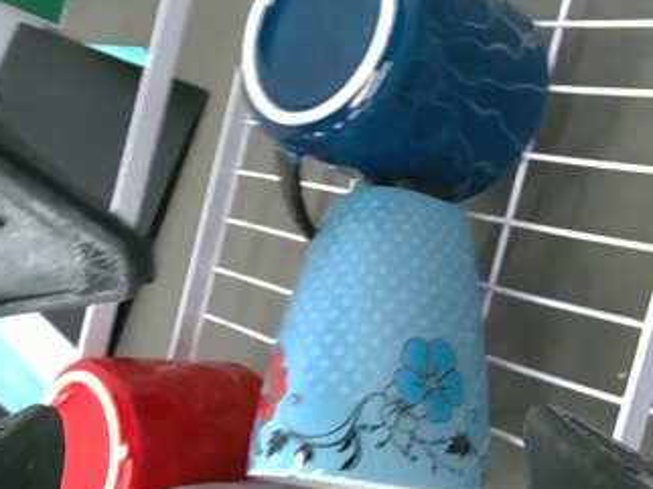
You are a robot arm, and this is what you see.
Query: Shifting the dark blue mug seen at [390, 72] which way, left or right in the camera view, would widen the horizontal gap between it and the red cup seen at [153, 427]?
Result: Right.
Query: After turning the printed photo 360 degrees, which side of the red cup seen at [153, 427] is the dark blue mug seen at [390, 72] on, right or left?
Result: Right.
